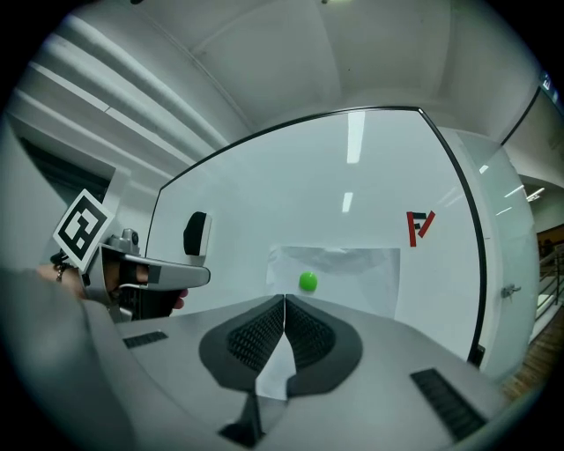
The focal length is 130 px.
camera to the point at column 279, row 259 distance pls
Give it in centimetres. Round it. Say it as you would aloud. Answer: twenty-three centimetres
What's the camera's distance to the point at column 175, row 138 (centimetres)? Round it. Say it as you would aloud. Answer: fifty-nine centimetres
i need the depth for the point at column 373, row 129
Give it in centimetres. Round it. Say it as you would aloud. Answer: twenty-three centimetres
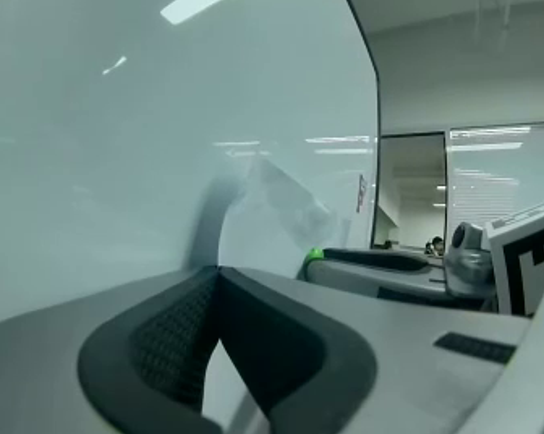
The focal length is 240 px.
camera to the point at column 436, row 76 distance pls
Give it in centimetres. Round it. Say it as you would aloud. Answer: two hundred seventeen centimetres
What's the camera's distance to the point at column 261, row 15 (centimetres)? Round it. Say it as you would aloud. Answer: twelve centimetres
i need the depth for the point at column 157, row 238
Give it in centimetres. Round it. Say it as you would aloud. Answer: nine centimetres
